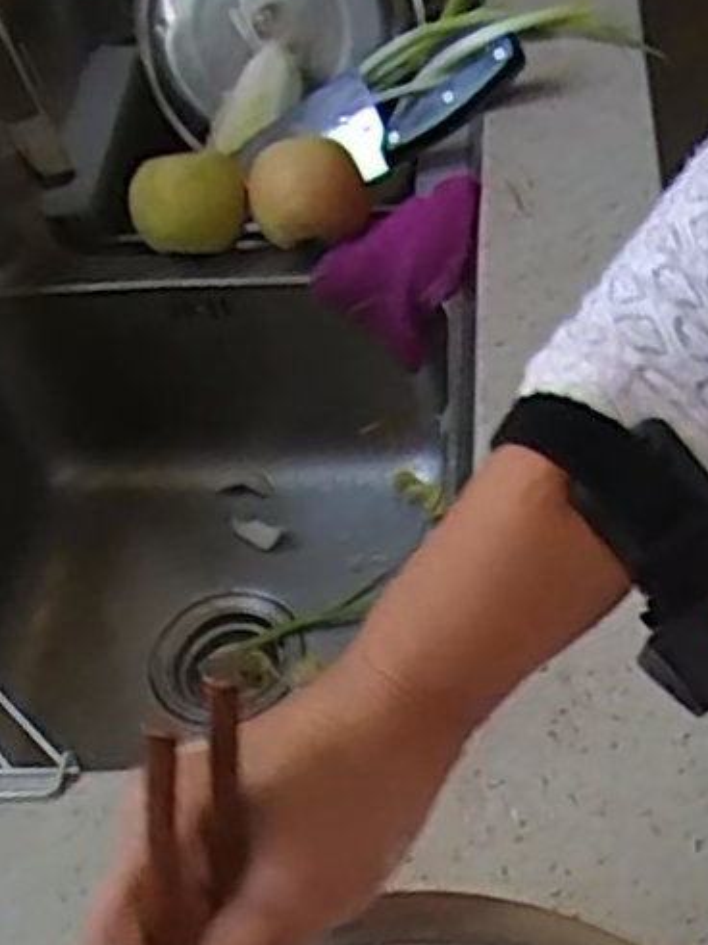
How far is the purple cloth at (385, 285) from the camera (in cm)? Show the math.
Opposite edges: (477, 179), (361, 325)
Actual size ~ 12.7 cm
Apparent size = sqrt((477 - 361)**2 + (325 - 179)**2) = 186 px
Focal length ~ 1200 px
Depth = focal length * actual size / apparent size = 1200 * 12.7 / 186 = 81.9 cm
